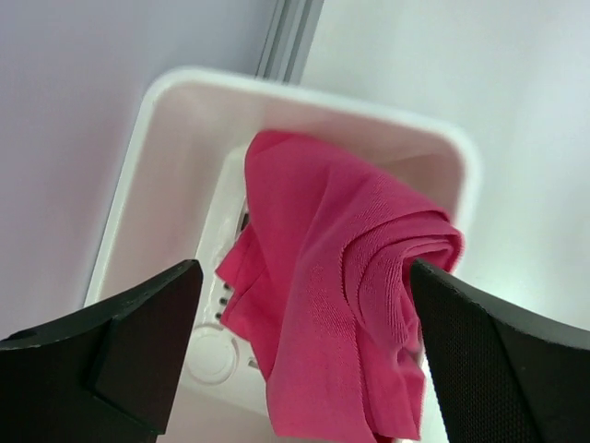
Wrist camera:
[request] what is distance between the spot at (64,194) and the spot at (282,240)
In m, please.
[reply] ~0.177 metres
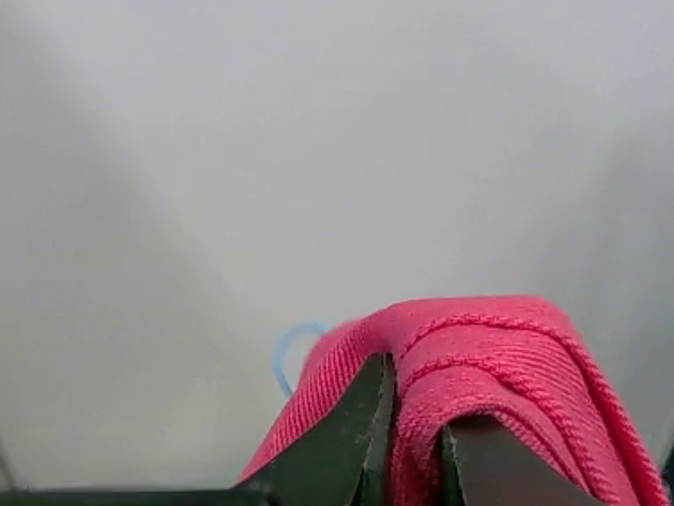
[request] what is distance between the spot at (553,374) and the spot at (246,397)
In m, please.
[reply] ~0.658 metres
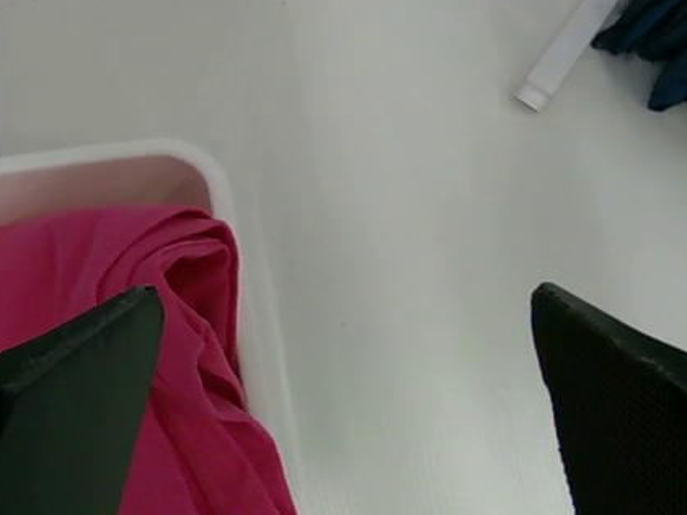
[request] what is distance between the spot at (498,313) and the spot at (111,224)
In m, please.
[reply] ~0.347 metres
